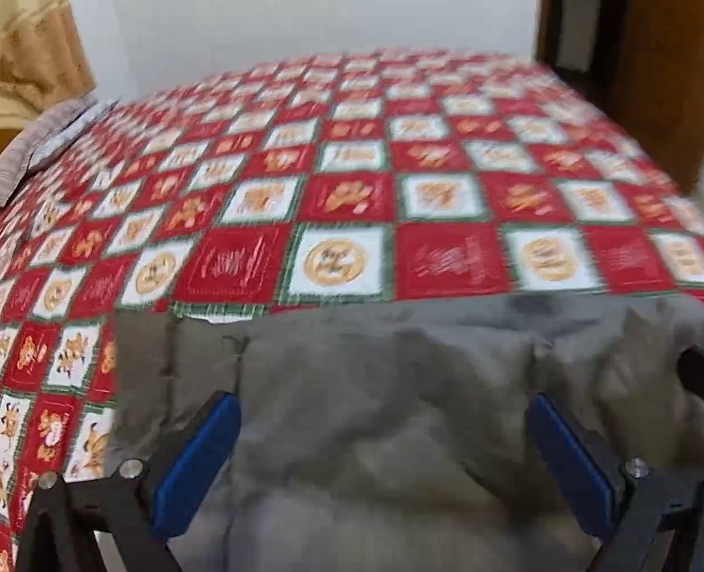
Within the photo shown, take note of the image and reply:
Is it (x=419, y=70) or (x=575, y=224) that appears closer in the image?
(x=575, y=224)

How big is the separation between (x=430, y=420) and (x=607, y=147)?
19.72 inches

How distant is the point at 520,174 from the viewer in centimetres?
35.2

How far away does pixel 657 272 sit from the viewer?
238 mm

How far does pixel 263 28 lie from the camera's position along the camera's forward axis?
1.458 meters

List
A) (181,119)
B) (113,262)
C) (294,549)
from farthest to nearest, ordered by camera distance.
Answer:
(181,119)
(113,262)
(294,549)

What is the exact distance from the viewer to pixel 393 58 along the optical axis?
0.773 meters

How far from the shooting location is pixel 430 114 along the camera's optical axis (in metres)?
0.478

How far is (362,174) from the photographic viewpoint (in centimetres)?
37.2

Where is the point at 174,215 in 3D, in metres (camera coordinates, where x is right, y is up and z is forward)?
(-0.213, 0.084, 0.373)

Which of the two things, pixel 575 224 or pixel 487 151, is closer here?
pixel 575 224

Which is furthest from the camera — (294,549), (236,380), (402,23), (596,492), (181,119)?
(402,23)

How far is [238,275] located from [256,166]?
0.190m

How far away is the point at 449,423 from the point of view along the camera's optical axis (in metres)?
0.160

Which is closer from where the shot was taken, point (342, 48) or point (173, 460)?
point (173, 460)

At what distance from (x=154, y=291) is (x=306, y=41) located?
180.4 cm

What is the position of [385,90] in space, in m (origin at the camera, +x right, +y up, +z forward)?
(0.055, 0.365, 0.577)

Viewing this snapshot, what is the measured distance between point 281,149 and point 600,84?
338.7 centimetres

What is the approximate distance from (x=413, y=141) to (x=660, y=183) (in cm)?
37.2

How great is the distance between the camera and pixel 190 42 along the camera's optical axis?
1.469 m

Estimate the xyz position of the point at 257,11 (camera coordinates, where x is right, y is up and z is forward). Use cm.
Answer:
(-53.9, 144.8, 137.6)

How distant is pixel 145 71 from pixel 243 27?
0.689 meters

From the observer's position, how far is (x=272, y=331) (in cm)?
21.6
